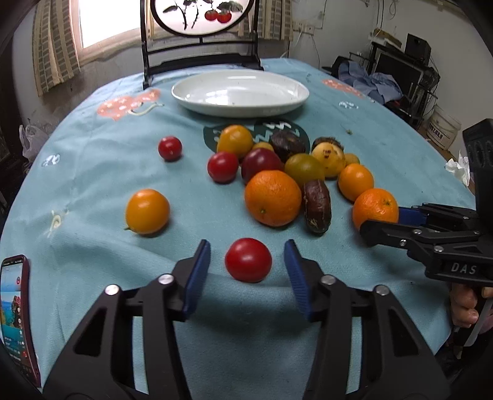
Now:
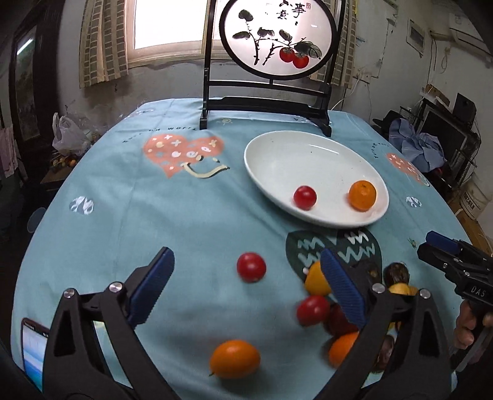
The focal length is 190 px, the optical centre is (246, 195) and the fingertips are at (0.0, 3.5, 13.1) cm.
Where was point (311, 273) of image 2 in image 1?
[220, 140]
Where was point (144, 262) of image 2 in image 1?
[94, 170]
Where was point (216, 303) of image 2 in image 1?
[141, 179]
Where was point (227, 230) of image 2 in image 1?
[156, 136]
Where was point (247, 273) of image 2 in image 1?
[165, 149]
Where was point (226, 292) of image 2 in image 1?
[151, 171]
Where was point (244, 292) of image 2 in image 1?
[164, 168]
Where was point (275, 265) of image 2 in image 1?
[194, 147]
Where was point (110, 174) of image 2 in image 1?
[72, 134]
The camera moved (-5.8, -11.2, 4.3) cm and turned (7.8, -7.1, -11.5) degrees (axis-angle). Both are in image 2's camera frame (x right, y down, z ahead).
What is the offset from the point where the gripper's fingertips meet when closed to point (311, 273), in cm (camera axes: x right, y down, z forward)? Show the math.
Match in image 1: (220, 140)
Lens distortion: too large to triangulate
Depth ~ 16.5 cm
Right of the camera ~ 6.2 cm
Down from the camera ~ 7.6 cm
From the fingertips = (right, down, depth) - fingertips = (6.2, 7.6, 16.5) - (0.0, 3.5, 13.1) = (6.2, 4.1, 3.4) cm
Is that point where the fingertips would close? no
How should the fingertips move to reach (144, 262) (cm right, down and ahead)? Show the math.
Match in image 1: (94, 170)
Lens distortion: too large to triangulate
Depth ~ 17.2 cm
Right of the camera ~ -10.8 cm
Down from the camera ~ 7.2 cm
From the fingertips = (right, down, depth) - fingertips = (-10.8, 7.2, 17.2) - (0.0, 3.5, 13.1) = (-10.8, 3.7, 4.1) cm
Is that point where the fingertips would close? no
